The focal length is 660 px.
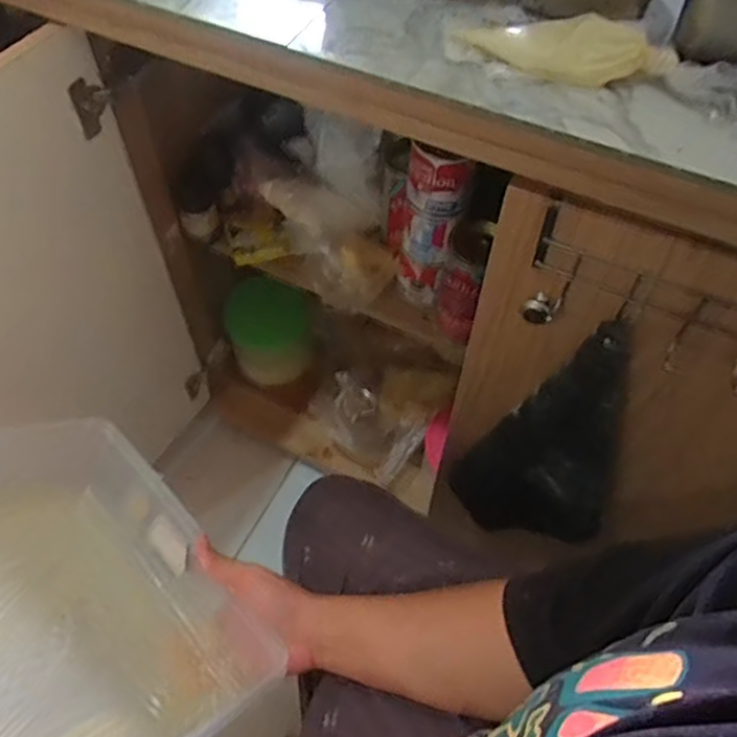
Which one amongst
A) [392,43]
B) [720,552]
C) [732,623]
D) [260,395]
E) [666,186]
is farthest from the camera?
[260,395]

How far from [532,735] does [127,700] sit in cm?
31.6

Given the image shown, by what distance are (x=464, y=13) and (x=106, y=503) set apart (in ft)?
1.679

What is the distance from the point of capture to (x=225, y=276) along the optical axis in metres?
1.029

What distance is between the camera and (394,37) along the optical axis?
1.582ft

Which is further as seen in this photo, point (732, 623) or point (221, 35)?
point (221, 35)

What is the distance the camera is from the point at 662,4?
1.650ft

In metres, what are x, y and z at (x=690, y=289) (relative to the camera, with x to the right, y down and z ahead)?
(0.225, -0.056, 0.471)

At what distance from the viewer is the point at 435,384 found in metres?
1.080

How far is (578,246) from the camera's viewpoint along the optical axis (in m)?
0.492

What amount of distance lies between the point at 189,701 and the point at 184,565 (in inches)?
4.09

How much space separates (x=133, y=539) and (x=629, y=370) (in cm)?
45.3

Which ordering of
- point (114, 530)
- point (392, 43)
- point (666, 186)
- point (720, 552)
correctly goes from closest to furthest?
point (720, 552) → point (666, 186) → point (392, 43) → point (114, 530)

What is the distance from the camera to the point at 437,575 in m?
0.519

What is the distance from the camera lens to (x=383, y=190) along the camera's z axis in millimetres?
836

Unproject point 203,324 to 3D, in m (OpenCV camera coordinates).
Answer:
(-0.267, -0.071, 1.047)

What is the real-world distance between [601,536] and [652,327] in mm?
302

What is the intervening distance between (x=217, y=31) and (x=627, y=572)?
0.478m

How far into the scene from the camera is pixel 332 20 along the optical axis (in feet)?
1.695

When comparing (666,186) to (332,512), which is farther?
(332,512)

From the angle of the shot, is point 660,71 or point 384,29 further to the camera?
point 384,29

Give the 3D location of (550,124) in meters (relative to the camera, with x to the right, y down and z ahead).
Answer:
(0.120, -0.161, 0.434)

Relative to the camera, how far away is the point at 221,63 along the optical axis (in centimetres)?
52.8
